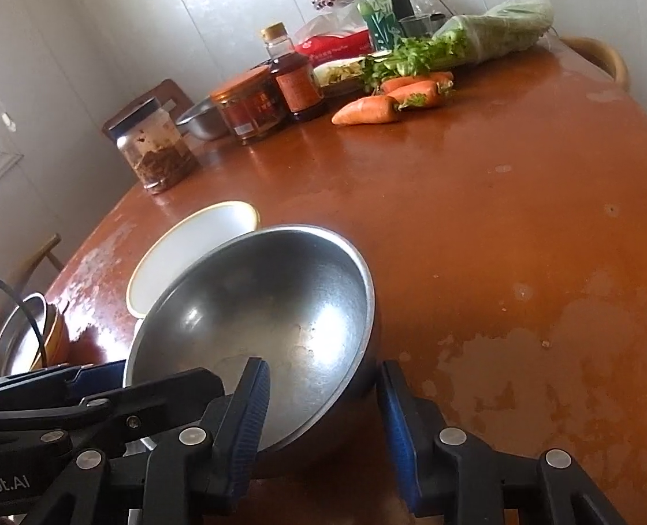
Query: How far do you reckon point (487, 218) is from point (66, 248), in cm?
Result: 134.5 cm
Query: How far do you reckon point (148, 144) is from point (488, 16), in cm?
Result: 55.3 cm
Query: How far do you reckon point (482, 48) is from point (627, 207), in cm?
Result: 36.8 cm
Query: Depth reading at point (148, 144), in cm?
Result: 47.4 cm
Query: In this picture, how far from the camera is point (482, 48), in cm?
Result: 42.0 cm
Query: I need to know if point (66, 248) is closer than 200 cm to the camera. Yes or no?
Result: yes
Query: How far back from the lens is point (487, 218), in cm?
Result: 22.3 cm
